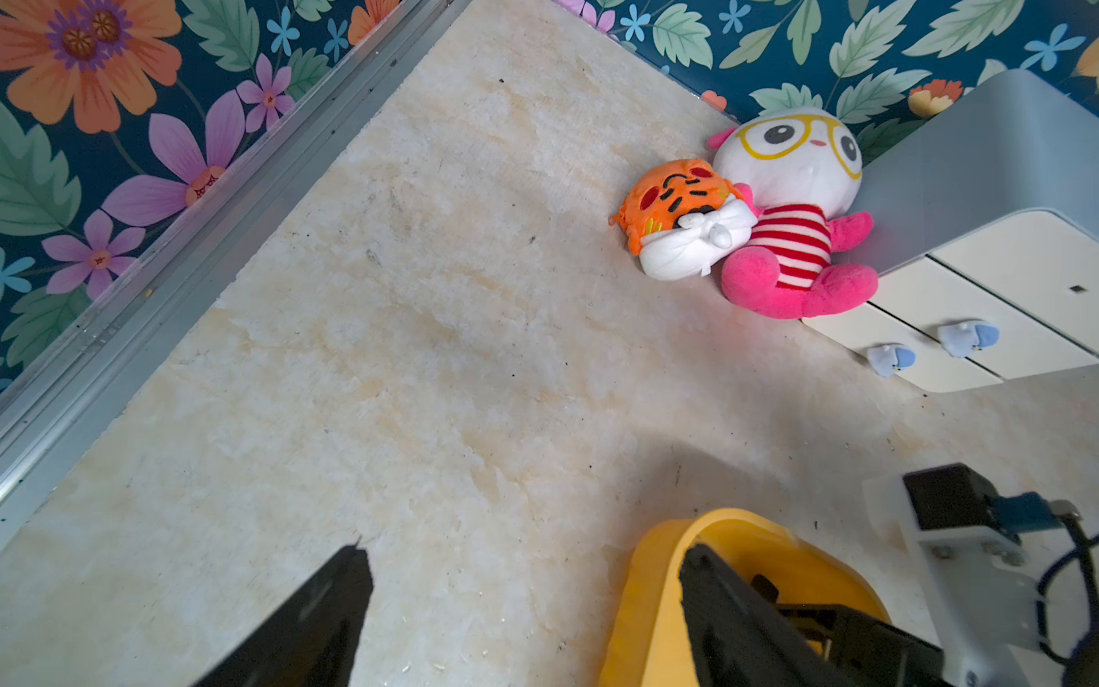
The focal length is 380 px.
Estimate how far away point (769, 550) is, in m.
0.255
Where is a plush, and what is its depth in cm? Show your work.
Position in the image: (791, 153)
Edge pixels: (784, 111), (802, 316)
Size in the image = sqrt((802 - 784)**2 + (316 - 111)**2) = 206 px
Actual size ~ 17.8 cm
Distance from the camera = focal length * actual size / size in the image = 380 * 17.8 / 206 = 32.8 cm
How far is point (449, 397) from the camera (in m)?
0.276
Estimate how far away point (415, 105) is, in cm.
35.0
